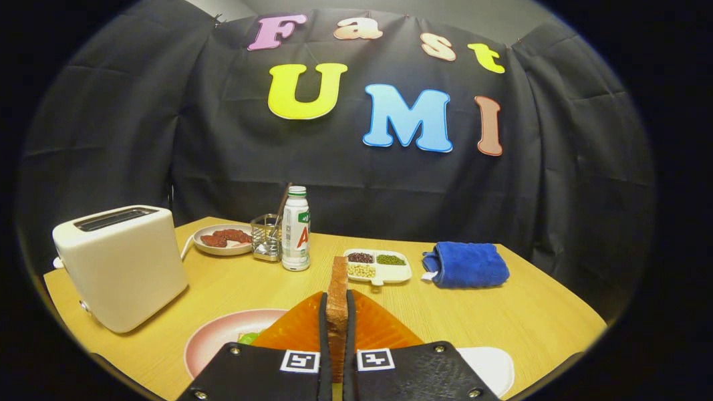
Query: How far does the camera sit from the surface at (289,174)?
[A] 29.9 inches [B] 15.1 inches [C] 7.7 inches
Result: [A] 29.9 inches
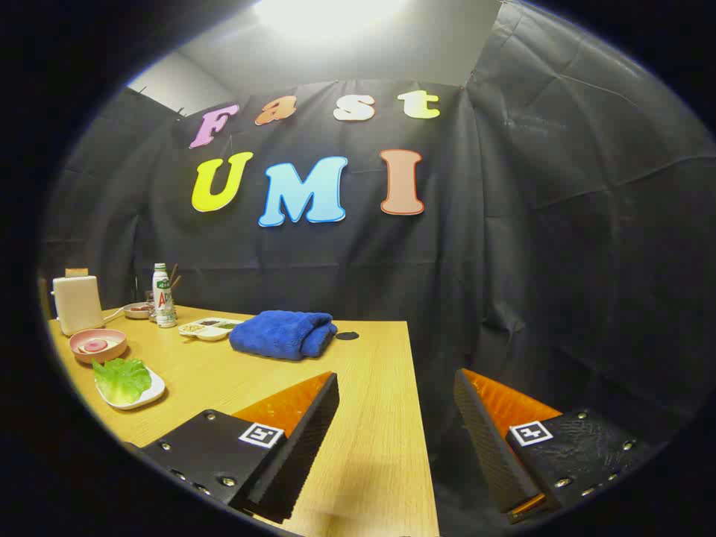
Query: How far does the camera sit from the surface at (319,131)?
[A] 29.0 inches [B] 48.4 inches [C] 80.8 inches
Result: [A] 29.0 inches
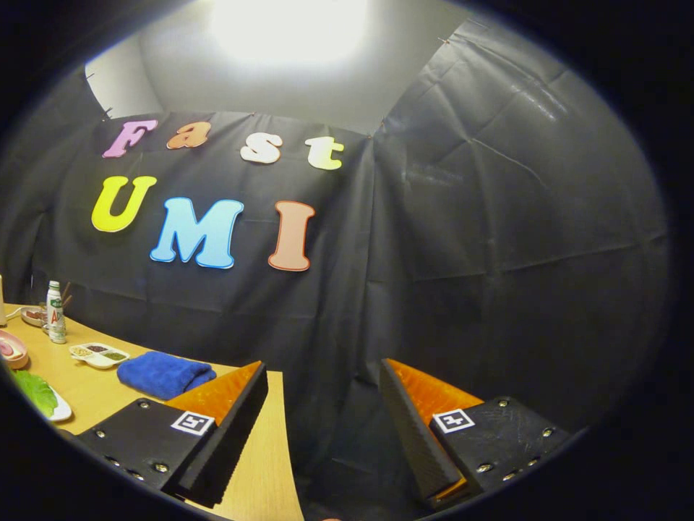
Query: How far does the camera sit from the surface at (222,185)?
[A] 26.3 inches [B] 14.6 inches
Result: [A] 26.3 inches
